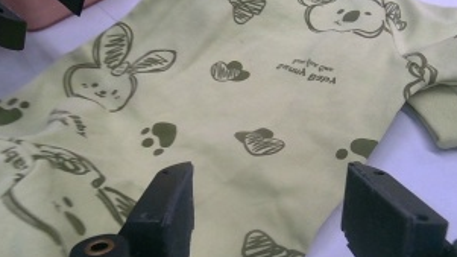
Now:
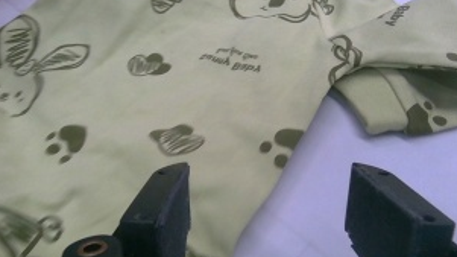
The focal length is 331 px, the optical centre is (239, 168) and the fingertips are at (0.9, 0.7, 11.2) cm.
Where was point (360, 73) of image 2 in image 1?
[434, 90]
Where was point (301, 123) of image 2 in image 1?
[375, 134]
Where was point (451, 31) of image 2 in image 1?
out of view
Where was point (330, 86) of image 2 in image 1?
[405, 101]
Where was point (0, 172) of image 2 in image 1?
[108, 160]
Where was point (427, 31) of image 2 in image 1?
out of view
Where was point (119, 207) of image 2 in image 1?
[209, 197]
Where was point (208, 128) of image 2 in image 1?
[287, 133]
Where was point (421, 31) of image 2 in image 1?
out of view
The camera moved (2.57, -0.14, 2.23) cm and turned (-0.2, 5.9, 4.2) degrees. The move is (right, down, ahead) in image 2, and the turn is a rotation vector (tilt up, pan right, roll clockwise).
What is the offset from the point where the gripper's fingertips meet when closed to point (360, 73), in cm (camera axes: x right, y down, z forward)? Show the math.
Same point in image 1: (434, 90)
Lens distortion: small
With the camera's turn undone = (434, 90) rotated by (0.2, -5.9, -4.2) degrees = (385, 81)
Parallax in x = 385 - 360 = 25 px
Pixels from centre = 385 - 239 = 146 px
Depth = (focal length * move right - pixels from centre * move ahead) / parallax = (331 * 2.57 - 146 * 2.23) / 25 = (850.67 - 325.58) / 25 = 525.09 / 25 = 21.0 cm
Right of the camera = (x - centre x) * depth / focal length = (360 - 239) * 21.0 / 331 = 7.7 cm
Down from the camera = (y - centre y) * depth / focal length = (73 - 168) * 21.0 / 331 = -6.0 cm
Offset = (right, down, depth) - fingertips = (7.7, -6.0, 21.0) - (0.9, 0.7, 11.2) = (6.8, -6.7, 9.8) cm
Between the fingers? no
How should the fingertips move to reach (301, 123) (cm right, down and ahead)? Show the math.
Same point in image 1: (375, 134)
Lens distortion: small
With the camera's turn undone = (375, 134) rotated by (0.2, -5.9, -4.2) degrees = (334, 126)
Parallax in x = 334 - 301 = 33 px
Pixels from centre = 334 - 239 = 95 px
Depth = (focal length * move right - pixels from centre * move ahead) / parallax = (331 * 2.57 - 95 * 2.23) / 33 = (850.67 - 211.85) / 33 = 638.82 / 33 = 19.4 cm
Right of the camera = (x - centre x) * depth / focal length = (301 - 239) * 19.4 / 331 = 3.6 cm
Down from the camera = (y - centre y) * depth / focal length = (123 - 168) * 19.4 / 331 = -2.6 cm
Offset = (right, down, depth) - fingertips = (3.6, -2.6, 19.4) - (0.9, 0.7, 11.2) = (2.7, -3.3, 8.2) cm
Between the fingers? no
